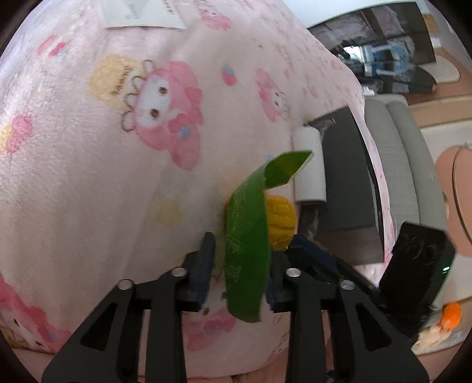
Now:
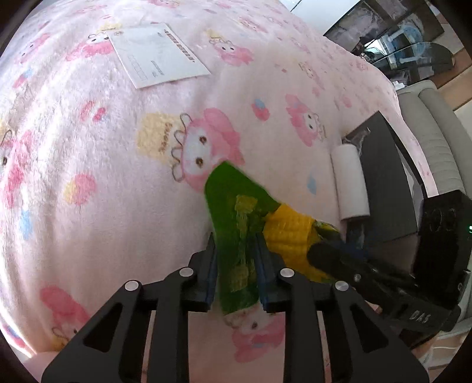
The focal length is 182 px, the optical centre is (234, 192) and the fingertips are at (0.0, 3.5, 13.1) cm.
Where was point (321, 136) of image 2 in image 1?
[285, 115]
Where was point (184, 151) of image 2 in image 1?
[140, 99]
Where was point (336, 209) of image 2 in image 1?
[292, 189]
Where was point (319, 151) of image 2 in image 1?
[281, 128]
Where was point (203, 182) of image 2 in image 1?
[155, 135]
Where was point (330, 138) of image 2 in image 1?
[293, 119]
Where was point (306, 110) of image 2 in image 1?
[274, 88]
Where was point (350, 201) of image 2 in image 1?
[308, 184]
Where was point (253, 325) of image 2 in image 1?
[205, 311]
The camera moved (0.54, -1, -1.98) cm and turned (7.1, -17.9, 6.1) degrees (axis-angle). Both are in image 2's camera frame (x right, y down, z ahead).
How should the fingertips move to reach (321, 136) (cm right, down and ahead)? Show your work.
Match in image 1: (285, 115)
Lens distortion: too large to triangulate
Depth ≈ 23.5 cm
Right of the camera ≈ 12.8 cm
Down from the camera ≈ -8.2 cm
Offset = (right, down, depth) − fingertips = (12.8, -8.2, 23.5) − (0.0, 3.5, 13.1) = (12.8, -11.7, 10.4) cm
Between the fingers? no
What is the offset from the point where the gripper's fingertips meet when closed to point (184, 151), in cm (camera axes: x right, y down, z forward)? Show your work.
Match in image 1: (140, 99)
Lens distortion: too large to triangulate
Depth ≈ 13.3 cm
Right of the camera ≈ -3.9 cm
Down from the camera ≈ -3.1 cm
Offset = (right, down, depth) − fingertips = (-3.9, -3.1, 13.3) − (0.0, 3.5, 13.1) = (-3.9, -6.6, 0.2) cm
Between the fingers? no
